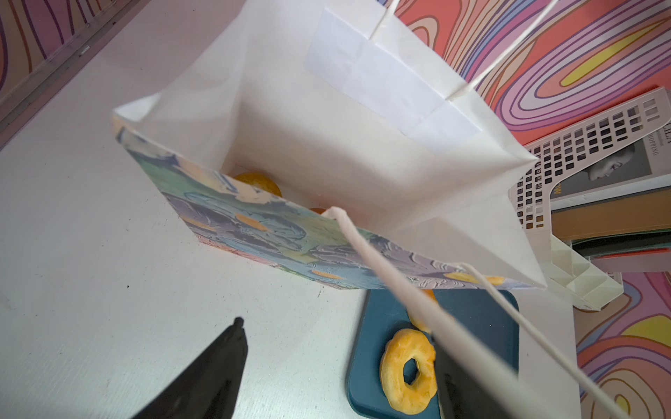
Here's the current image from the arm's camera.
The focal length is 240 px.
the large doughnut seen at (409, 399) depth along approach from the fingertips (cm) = 11.9
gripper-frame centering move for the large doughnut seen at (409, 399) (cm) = right 10.3 and down 29.0
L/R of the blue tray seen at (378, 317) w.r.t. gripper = right
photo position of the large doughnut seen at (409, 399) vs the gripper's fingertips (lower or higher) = lower
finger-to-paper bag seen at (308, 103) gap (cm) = 16.6
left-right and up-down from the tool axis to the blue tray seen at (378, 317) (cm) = right 6.7 and down 22.9
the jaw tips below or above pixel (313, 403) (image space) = above
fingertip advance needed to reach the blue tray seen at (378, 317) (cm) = 19.7
